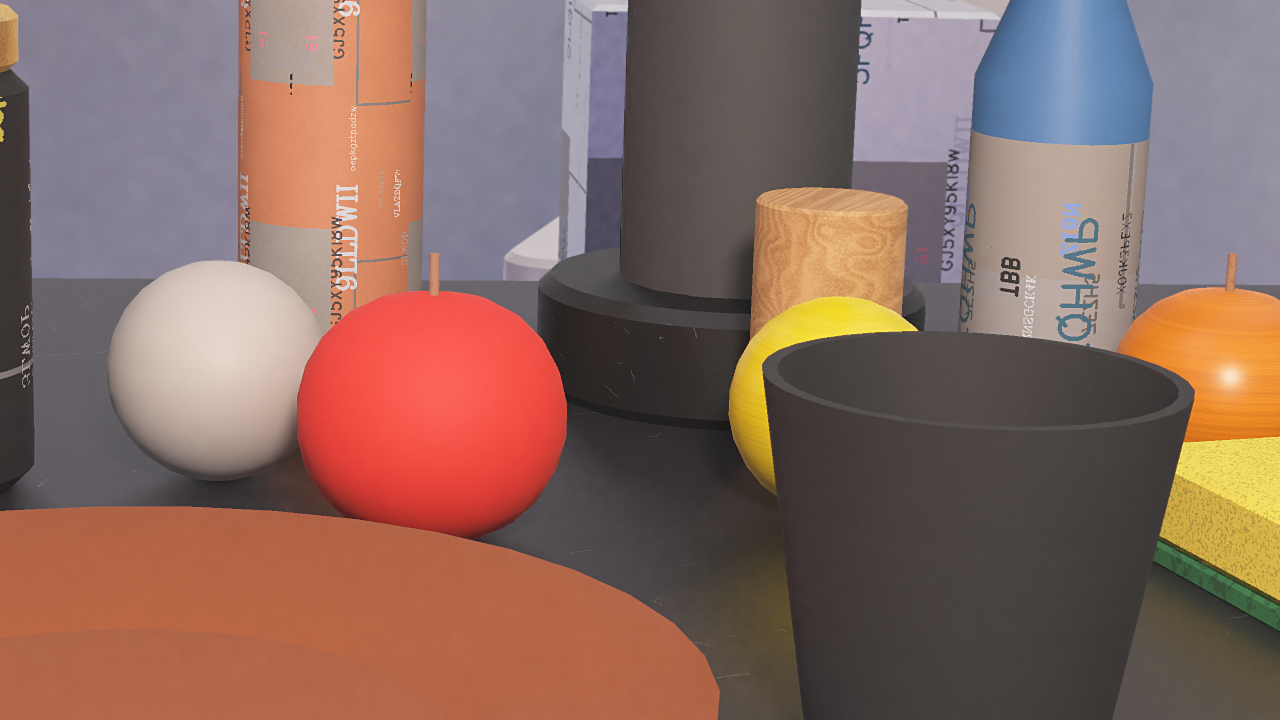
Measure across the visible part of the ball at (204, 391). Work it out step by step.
True span ≈ 5.7 cm
Edge pixels: (186, 475), (233, 261)
Span in the image = √((233 − 186)² + (475 − 261)²) = 219 px
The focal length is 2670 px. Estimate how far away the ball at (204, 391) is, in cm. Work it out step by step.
Depth = focal length × true span / span in the image = 2670 × 5.7 / 219 = 69.5 cm
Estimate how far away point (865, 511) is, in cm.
48.9
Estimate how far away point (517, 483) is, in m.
0.64
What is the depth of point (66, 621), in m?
0.57
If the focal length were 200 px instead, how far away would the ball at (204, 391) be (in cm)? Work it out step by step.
Depth = focal length × true span / span in the image = 200 × 5.7 / 219 = 5.2 cm
